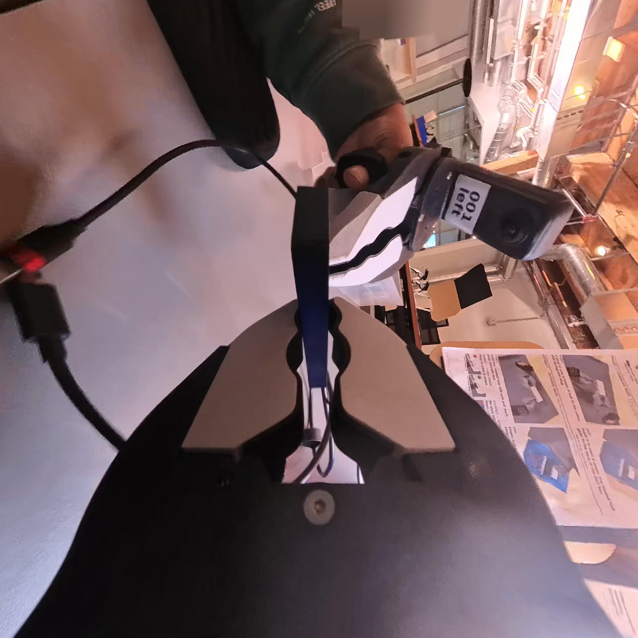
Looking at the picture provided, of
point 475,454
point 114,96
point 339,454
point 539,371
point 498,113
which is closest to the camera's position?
point 475,454

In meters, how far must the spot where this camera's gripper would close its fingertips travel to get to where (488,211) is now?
0.156

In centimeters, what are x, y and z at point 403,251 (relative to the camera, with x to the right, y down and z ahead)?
(6.9, -5.5, 21.9)

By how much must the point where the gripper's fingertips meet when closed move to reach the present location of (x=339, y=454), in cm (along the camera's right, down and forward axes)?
(3.0, 20.3, 24.1)

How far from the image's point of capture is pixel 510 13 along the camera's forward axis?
159.64 inches

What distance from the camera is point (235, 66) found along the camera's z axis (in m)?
0.216

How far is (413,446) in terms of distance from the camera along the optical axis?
6.4 cm

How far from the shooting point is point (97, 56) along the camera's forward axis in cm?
13.2

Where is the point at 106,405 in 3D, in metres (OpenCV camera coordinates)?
(-0.092, 0.038, 0.116)

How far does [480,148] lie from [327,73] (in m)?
6.245

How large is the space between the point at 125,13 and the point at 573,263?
4491 mm

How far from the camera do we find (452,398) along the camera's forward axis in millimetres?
75

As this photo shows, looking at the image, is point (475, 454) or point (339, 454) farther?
point (339, 454)

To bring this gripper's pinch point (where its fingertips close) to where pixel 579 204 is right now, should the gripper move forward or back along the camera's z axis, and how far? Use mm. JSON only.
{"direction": "forward", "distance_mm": 3297}

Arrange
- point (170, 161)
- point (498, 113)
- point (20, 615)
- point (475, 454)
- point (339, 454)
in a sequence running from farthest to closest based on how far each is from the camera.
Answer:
point (498, 113)
point (339, 454)
point (170, 161)
point (20, 615)
point (475, 454)

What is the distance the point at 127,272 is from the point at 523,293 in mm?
6034

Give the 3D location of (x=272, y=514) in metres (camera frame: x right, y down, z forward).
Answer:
(-0.008, 0.035, 0.048)

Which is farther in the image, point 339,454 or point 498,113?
point 498,113

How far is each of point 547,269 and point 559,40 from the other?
280.7 centimetres

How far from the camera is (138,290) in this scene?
13.6 cm

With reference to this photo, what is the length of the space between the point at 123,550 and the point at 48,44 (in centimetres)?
18.8

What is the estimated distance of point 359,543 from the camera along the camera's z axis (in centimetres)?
4.5

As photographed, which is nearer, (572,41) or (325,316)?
(325,316)

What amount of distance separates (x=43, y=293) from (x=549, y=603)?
0.504 feet

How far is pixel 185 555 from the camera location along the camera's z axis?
44 millimetres

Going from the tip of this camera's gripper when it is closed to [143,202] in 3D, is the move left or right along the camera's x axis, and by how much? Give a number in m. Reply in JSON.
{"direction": "left", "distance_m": 0.095}

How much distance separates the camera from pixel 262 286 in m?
0.247
